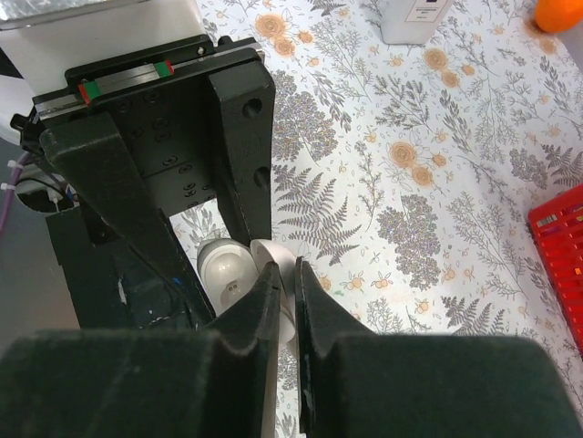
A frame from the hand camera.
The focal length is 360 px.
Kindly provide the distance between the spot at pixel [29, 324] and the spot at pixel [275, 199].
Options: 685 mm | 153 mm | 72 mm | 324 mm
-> 324 mm
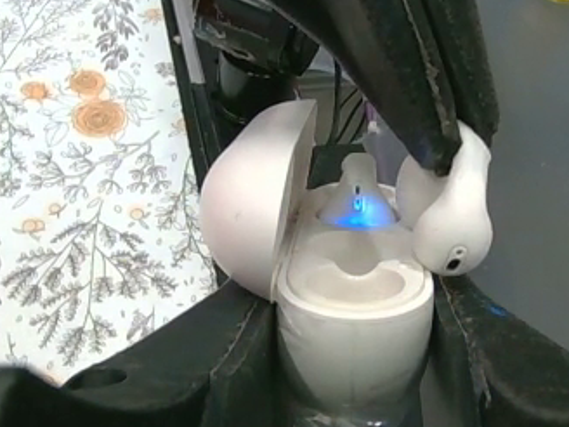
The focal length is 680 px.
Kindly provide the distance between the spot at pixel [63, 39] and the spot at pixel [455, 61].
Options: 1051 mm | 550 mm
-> 550 mm
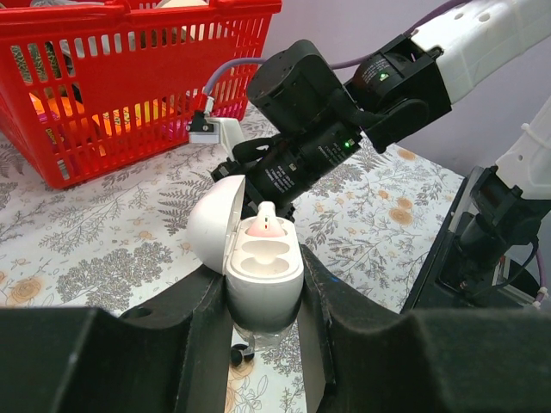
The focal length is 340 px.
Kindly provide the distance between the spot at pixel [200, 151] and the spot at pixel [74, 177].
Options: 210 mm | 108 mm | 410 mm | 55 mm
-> 210 mm
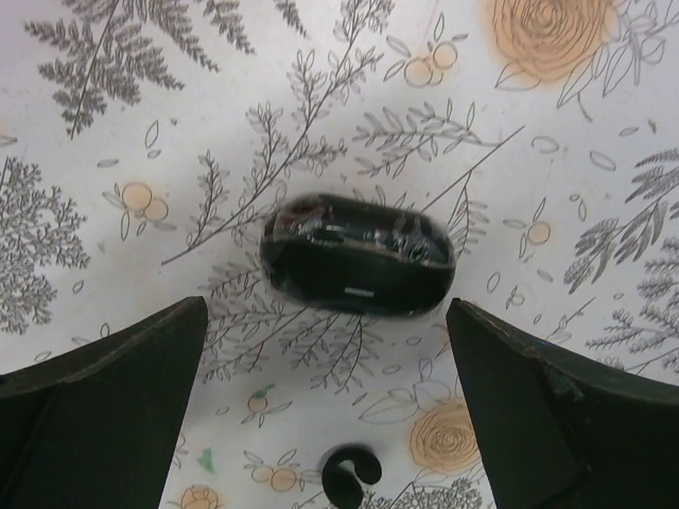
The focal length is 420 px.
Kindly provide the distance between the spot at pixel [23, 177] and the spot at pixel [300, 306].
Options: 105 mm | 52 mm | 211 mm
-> 105 mm
